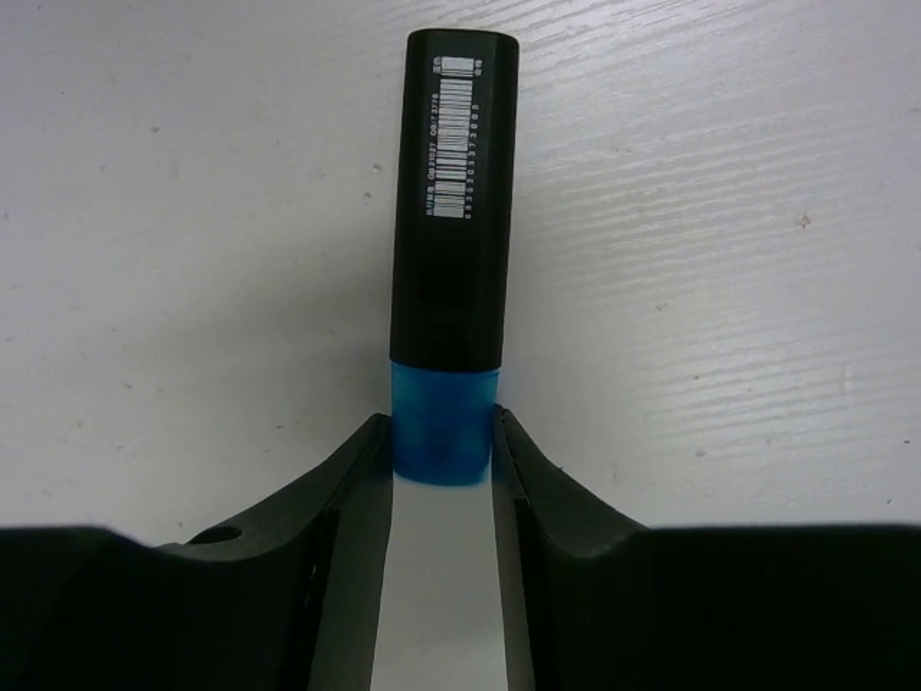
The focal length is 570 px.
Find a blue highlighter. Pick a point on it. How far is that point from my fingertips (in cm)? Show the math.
Where the fingertips would meet: pixel (443, 423), depth ≈ 14.9 cm
Blue highlighter: pixel (462, 72), depth ≈ 11.9 cm
Ahead = object depth − fingertip depth = 11.9 − 14.9 = -3.0 cm
Right of the fingertips ≈ 0.5 cm
Down from the fingertips ≈ -7.7 cm
Straight-line distance = √(ahead² + right² + down²) = √((-3.0)² + 0.5² + (-7.7)²) = 8.3 cm
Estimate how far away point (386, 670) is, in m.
0.191
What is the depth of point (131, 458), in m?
0.169
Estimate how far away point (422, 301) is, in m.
0.132
